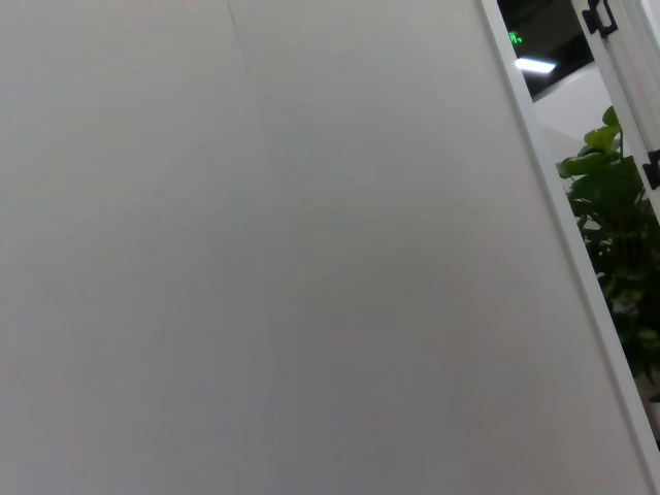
Find the distance between the leafy plant at (619, 238) and pixel (107, 256).
A: 3226 millimetres
B: 6419 millimetres
C: 1622 millimetres
C
Is pixel (107, 256) or is the leafy plant at (619, 238) the farther one from the camera?
A: pixel (107, 256)
B: the leafy plant at (619, 238)
B
Which one is farther, camera-wise: pixel (309, 234) or pixel (461, 348)?
A: pixel (461, 348)
B: pixel (309, 234)
A
